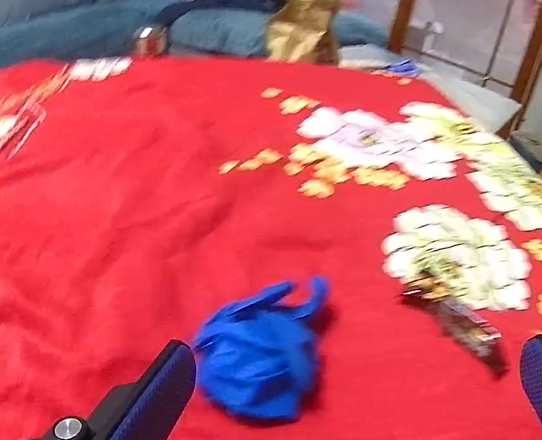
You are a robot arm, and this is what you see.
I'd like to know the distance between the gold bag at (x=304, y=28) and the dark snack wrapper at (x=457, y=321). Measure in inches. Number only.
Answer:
33.3
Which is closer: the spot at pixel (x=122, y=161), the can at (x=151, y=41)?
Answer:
spot at pixel (x=122, y=161)
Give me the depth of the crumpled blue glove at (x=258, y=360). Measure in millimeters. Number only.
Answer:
163
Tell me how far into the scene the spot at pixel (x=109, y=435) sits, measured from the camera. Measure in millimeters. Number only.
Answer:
71
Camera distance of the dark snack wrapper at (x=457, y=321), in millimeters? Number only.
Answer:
201
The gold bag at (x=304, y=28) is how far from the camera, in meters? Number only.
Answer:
0.875
